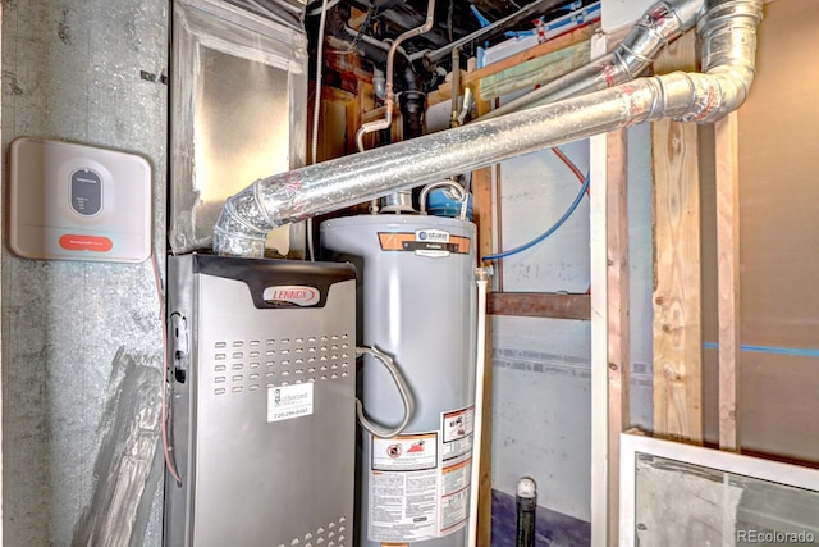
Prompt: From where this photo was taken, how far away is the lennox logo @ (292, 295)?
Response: roughly 1611 millimetres

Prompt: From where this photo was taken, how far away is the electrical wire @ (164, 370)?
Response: roughly 1574 millimetres

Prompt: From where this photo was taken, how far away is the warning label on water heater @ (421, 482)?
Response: roughly 2046 millimetres

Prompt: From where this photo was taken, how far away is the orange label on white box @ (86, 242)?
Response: roughly 1449 millimetres

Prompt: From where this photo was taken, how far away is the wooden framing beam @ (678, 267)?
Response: roughly 1915 millimetres

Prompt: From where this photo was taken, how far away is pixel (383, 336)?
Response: roughly 2043 millimetres

